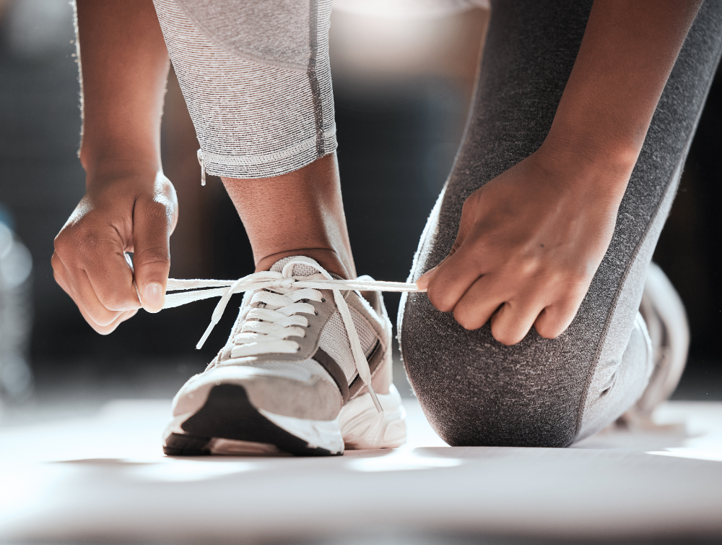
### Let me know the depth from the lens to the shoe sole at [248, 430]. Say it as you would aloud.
forty-two centimetres

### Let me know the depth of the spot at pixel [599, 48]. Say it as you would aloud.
forty-six centimetres

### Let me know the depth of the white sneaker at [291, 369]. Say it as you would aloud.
forty-five centimetres

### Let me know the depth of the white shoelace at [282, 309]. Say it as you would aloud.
fifty centimetres

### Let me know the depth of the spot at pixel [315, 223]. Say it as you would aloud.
fifty-five centimetres

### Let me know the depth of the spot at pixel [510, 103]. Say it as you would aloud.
sixty centimetres

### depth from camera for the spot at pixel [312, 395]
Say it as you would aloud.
forty-four centimetres

